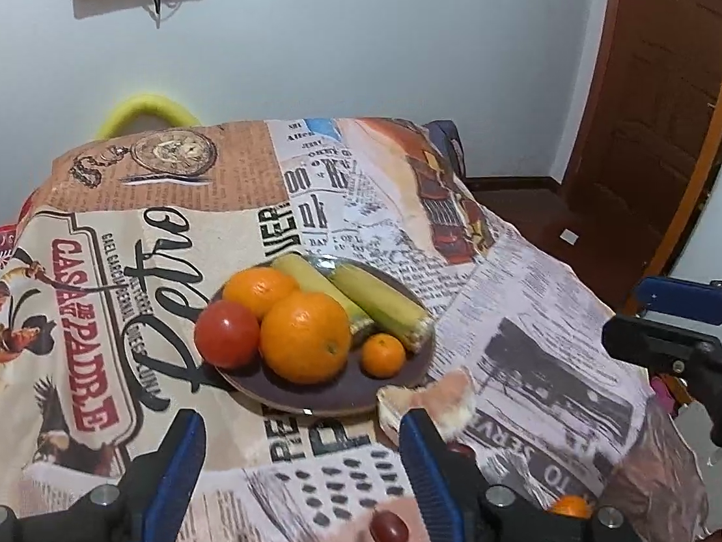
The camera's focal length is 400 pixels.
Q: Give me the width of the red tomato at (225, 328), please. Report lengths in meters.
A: about 0.046 meters
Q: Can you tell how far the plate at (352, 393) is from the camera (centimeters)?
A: about 28.8 centimeters
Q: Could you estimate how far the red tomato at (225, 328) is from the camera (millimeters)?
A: about 268 millimeters
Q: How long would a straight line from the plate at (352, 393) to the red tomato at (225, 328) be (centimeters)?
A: about 10.3 centimeters
